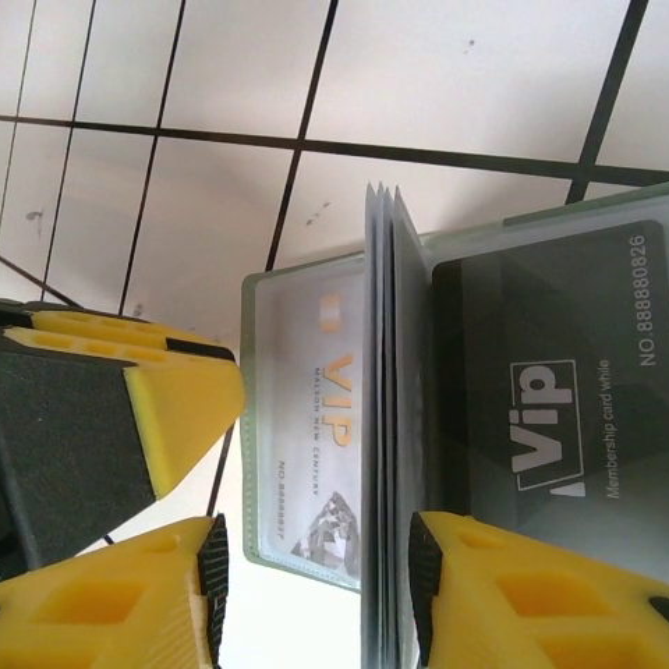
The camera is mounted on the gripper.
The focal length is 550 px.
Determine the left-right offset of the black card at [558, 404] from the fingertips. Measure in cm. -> Right by 5.5 cm.
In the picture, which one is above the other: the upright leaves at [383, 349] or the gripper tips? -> The upright leaves at [383, 349].
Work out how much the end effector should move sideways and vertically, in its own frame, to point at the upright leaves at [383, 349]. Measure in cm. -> Right by 1.1 cm / up by 2.9 cm.
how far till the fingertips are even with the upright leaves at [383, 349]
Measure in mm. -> About 15 mm.
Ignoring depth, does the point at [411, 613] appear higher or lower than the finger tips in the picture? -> Lower.
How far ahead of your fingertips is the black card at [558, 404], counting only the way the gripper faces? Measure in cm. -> About 3.6 cm.
